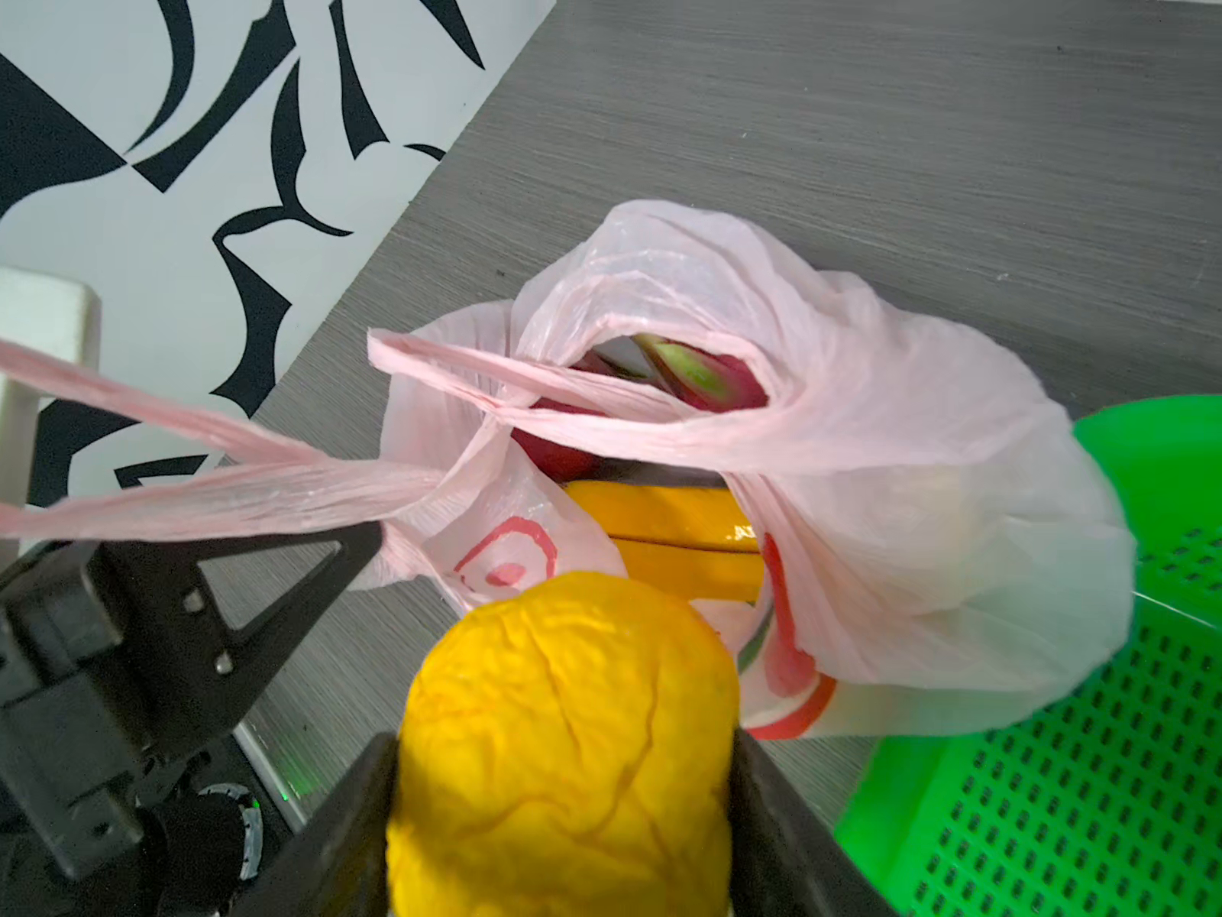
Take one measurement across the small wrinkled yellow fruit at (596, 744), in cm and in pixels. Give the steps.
Actual size ~ 5.5 cm
Endpoints: (400, 744), (732, 744)
Size in the image = 732 - 400 = 332 px
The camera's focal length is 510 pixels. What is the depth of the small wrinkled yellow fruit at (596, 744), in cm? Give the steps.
Depth = focal length * actual size / size in the image = 510 * 5.5 / 332 = 8.4 cm
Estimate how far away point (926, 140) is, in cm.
34.5
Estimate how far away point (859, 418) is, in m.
0.128
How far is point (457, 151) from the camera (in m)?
0.507
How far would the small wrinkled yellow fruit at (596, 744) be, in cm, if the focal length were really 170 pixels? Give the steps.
Depth = focal length * actual size / size in the image = 170 * 5.5 / 332 = 2.8 cm
